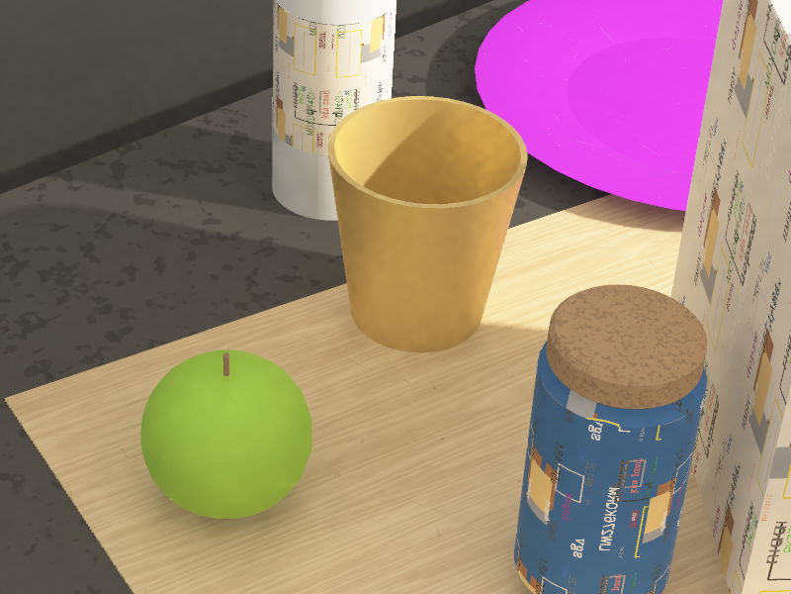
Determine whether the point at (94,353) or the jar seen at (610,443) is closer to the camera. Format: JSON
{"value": "jar seen at (610,443)"}
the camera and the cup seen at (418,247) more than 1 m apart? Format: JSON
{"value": false}
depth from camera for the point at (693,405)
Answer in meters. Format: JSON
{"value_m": 0.697}
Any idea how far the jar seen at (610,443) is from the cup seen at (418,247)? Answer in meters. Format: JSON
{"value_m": 0.174}
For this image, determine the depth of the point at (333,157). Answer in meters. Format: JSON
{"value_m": 0.842}
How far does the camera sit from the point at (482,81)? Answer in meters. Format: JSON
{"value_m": 1.046}
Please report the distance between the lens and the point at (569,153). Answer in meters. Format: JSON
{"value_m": 0.999}
